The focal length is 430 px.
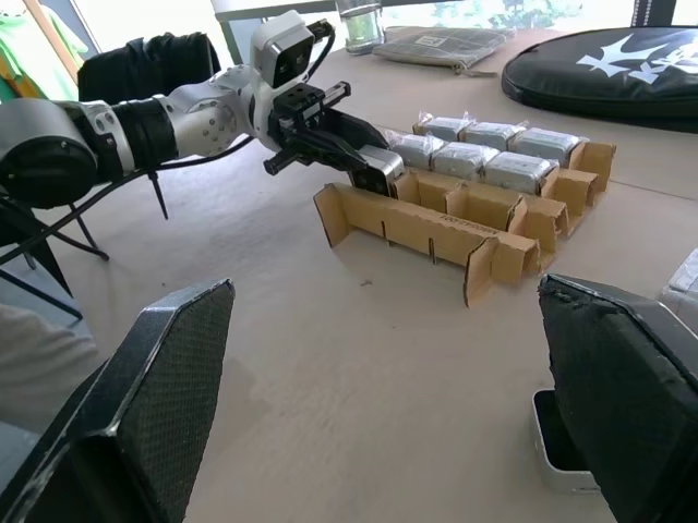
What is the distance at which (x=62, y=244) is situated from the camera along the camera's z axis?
0.480 metres

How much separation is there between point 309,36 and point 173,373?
1.068 ft

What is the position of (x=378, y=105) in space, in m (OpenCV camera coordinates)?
(0.049, -0.216, 0.599)

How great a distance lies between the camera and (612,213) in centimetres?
32.5

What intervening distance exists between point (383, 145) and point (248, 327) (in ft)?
0.603

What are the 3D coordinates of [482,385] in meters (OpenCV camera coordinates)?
(0.077, 0.070, 0.239)

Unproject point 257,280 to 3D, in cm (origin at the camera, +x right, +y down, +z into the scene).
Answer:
(-7.1, 1.7, 35.5)

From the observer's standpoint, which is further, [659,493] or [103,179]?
[103,179]

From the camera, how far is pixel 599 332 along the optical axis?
0.245 ft

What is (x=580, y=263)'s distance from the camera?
29.3 centimetres

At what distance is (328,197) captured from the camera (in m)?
0.354

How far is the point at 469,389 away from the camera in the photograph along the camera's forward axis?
23.8 centimetres

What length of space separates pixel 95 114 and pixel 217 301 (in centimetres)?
33.4

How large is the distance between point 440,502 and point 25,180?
0.347 m

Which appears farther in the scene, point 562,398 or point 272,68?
point 272,68

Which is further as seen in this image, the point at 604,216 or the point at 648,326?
the point at 604,216

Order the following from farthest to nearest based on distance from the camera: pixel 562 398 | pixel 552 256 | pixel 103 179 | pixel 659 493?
pixel 103 179 > pixel 552 256 > pixel 562 398 > pixel 659 493

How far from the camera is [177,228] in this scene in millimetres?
452

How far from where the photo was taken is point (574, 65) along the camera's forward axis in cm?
47.4

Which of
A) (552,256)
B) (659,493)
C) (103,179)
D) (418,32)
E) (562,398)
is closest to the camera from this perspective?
(659,493)

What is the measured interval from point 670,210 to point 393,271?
207 mm

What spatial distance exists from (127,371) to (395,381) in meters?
0.208

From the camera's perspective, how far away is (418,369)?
256 millimetres
